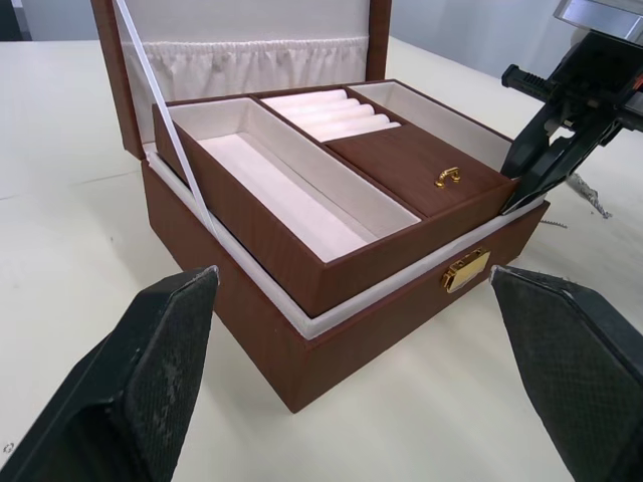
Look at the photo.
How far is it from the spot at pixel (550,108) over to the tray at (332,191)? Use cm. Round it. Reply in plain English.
14 centimetres
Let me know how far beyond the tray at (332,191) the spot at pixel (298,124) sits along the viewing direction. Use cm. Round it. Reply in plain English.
Just about 4 centimetres.
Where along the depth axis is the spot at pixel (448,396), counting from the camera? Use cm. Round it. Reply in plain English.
20 centimetres or so.
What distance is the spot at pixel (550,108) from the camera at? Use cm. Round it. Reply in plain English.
Maybe 23 centimetres.
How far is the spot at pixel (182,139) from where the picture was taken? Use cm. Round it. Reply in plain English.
The camera is 20 centimetres from the spot at pixel (182,139).
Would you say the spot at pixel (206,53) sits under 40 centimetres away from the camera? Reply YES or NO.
YES.
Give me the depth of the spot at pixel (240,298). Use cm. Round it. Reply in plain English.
That's 19 centimetres.
